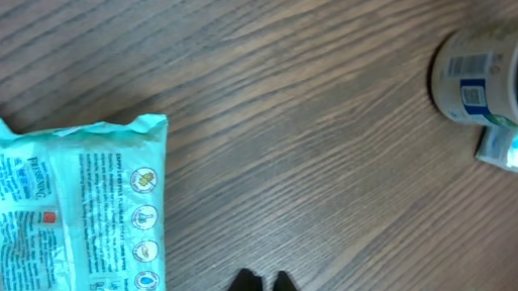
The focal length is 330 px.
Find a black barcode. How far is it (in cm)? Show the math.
Position in the image: (471, 64)
Edge pixels: (449, 67), (487, 63)
Size in the image = √((487 − 449)² + (67 − 63)²) = 38 px
Actual size ≈ 2.3 cm
Distance = focal length × actual size ÷ size in the image = 330 × 2.3 ÷ 38 = 20.0 cm
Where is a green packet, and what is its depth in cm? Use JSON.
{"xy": [74, 179], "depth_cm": 13.9}
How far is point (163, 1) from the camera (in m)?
0.166
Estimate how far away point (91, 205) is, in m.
0.145
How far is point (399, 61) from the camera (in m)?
0.219
